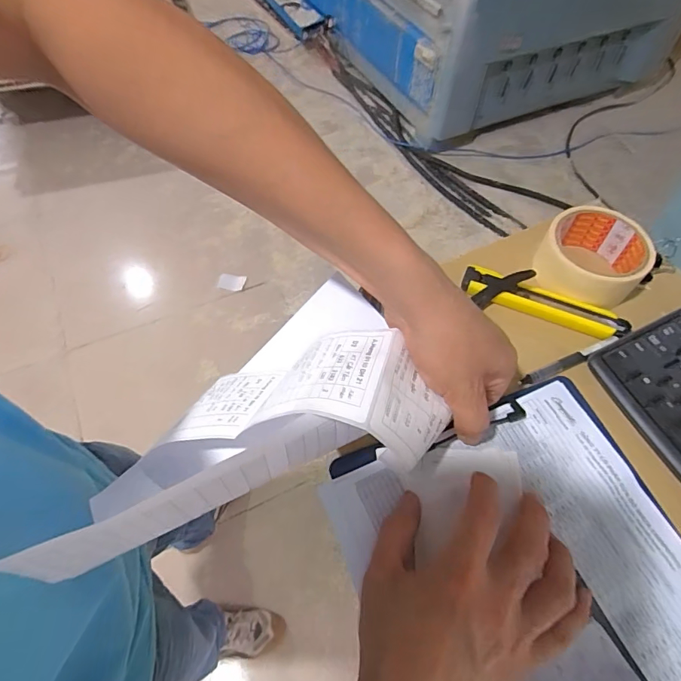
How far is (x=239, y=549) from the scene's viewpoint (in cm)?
127.7

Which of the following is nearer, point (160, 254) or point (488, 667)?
point (488, 667)

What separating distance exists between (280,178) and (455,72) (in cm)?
210.5

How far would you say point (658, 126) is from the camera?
228.4 cm

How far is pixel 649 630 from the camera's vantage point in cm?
29.3

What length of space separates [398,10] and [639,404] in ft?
7.232

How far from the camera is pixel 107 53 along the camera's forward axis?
0.219 metres

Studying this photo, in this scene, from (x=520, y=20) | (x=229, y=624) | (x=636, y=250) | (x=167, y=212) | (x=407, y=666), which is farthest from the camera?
(x=167, y=212)

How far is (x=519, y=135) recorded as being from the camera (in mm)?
2425

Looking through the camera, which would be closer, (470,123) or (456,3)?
(456,3)

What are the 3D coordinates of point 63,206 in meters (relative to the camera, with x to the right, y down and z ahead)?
(-1.272, -0.618, 2.071)

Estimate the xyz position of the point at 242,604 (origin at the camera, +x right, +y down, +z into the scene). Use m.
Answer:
(-0.255, 0.689, 1.177)

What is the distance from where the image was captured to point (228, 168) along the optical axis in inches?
9.96

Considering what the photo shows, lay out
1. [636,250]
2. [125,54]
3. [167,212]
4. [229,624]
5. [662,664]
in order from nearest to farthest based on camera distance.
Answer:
[125,54]
[662,664]
[636,250]
[229,624]
[167,212]

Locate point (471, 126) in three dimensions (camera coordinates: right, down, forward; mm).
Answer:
(635, -1038, 2191)

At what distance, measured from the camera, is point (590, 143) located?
2.305 metres

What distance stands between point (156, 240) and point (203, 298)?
0.461 meters

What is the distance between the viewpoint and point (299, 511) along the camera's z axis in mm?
1328

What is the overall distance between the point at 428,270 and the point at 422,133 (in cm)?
215.5

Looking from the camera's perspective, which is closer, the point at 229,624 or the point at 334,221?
the point at 334,221

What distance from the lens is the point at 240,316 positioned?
165.1 cm

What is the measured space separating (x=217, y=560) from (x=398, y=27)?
2.215 metres

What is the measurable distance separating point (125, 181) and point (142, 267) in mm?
533
